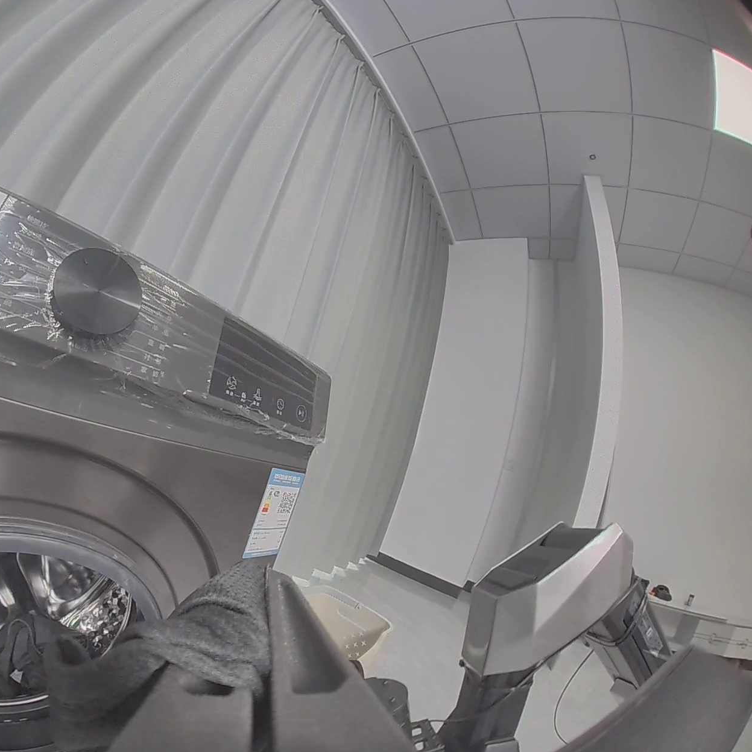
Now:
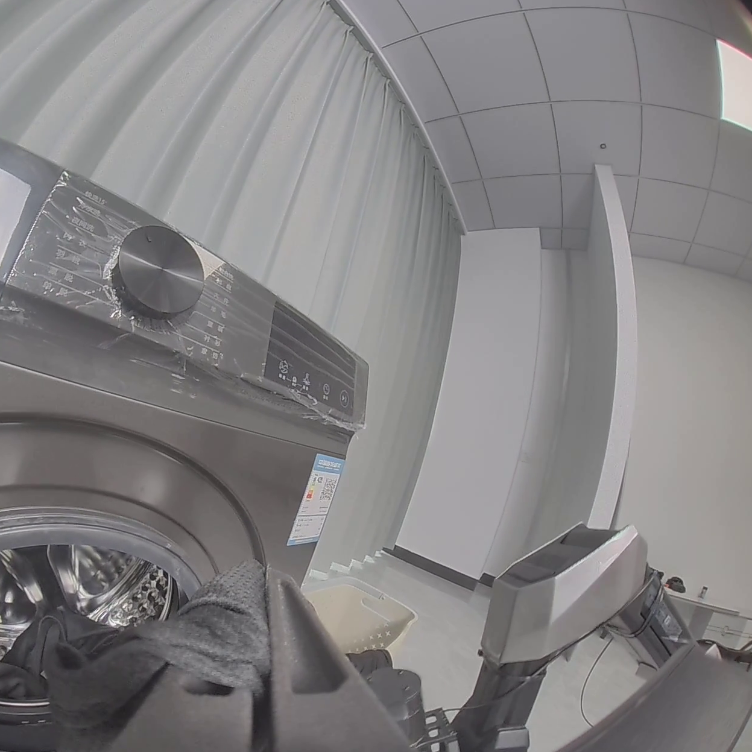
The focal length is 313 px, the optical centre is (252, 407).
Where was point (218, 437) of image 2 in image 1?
[162, 453]
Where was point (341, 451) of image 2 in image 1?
[300, 465]
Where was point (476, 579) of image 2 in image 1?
[459, 586]
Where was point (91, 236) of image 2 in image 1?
[31, 261]
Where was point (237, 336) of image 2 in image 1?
[181, 354]
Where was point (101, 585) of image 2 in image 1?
[74, 590]
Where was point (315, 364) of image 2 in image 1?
[268, 379]
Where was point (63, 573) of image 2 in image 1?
[34, 578]
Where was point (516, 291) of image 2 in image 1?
[503, 301]
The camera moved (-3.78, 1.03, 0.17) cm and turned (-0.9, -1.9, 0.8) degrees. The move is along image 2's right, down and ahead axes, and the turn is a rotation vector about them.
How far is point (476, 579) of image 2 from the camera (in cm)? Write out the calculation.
Same point in image 1: (459, 586)
Lens distortion: too large to triangulate
Estimated depth ≈ 180.0 cm
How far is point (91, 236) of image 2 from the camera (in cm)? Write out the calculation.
Same point in image 1: (31, 261)
Lens distortion: too large to triangulate
Estimated depth ≈ 16.2 cm
